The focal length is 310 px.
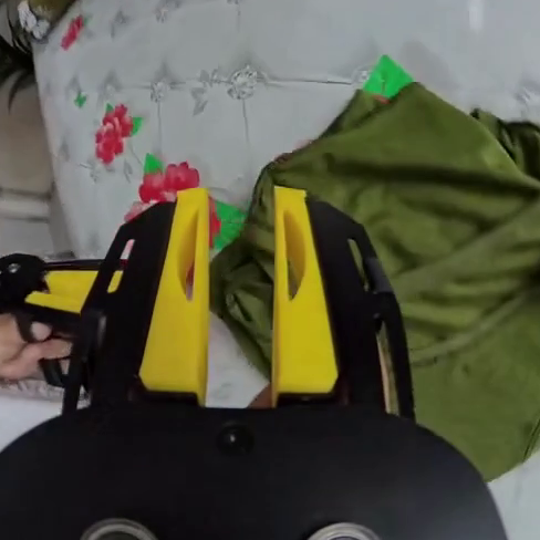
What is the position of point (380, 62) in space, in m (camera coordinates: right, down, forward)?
(0.110, -0.185, 0.239)

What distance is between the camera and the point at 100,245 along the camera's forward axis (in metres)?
0.455

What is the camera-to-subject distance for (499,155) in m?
0.200

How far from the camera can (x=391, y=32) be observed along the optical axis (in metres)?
0.229

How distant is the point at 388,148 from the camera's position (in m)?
0.240

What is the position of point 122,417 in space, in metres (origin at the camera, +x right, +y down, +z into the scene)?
(-0.026, 0.029, 0.052)

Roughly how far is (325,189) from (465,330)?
16.9cm

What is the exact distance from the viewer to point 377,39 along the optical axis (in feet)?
0.774

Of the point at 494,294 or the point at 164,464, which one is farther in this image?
the point at 494,294

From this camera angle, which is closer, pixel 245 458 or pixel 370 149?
pixel 245 458

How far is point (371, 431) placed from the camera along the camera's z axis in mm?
55

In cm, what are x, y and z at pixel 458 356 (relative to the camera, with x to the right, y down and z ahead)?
(15.4, 7.6, 23.2)

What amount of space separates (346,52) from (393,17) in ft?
0.201

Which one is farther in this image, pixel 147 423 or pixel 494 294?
pixel 494 294

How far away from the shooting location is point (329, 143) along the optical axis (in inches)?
10.13

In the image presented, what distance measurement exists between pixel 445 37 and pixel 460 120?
87mm

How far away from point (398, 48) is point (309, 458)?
0.314 metres

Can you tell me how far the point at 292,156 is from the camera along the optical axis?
279 mm

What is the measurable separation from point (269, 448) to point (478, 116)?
276 millimetres

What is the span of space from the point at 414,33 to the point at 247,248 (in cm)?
26.6

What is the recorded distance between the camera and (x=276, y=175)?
29.1 cm
